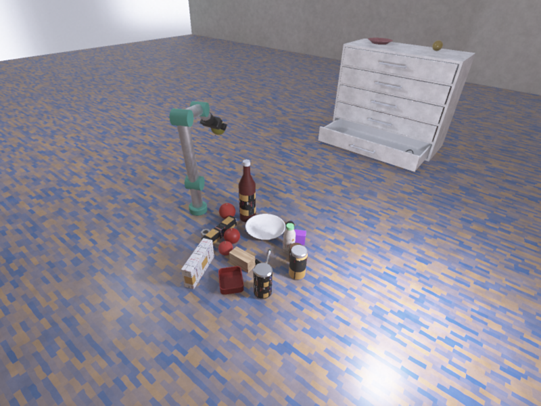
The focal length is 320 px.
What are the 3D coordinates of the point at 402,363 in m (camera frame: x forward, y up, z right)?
(0.977, -0.482, 0.397)

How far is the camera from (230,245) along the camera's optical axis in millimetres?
1312

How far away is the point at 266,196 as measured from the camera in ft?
5.524

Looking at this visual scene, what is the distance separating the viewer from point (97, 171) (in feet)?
6.082

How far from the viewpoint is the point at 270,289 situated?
114.6 cm

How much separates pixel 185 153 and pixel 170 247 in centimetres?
39.8

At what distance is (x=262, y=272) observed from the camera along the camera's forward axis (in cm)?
109.8

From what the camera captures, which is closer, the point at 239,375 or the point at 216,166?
the point at 239,375

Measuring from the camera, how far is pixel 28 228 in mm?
1441

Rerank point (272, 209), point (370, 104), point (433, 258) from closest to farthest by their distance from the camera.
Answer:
point (433, 258) → point (272, 209) → point (370, 104)

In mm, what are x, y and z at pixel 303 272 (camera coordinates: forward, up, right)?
(1216, -260, 126)

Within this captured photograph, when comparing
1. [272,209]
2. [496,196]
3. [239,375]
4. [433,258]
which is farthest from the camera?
[496,196]

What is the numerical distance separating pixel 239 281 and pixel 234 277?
0.030 m

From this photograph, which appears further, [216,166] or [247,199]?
[216,166]

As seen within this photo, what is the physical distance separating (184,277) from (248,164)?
1.694ft

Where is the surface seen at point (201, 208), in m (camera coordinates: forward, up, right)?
(1.532, -0.024, -0.325)

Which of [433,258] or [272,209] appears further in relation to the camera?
[272,209]

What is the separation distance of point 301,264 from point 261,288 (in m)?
0.172

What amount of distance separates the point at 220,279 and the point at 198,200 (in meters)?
0.440

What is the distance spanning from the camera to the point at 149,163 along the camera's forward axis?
1944 mm

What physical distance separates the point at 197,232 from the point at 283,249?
39.8 cm

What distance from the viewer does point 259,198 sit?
166.7cm

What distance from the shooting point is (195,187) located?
1.454 m
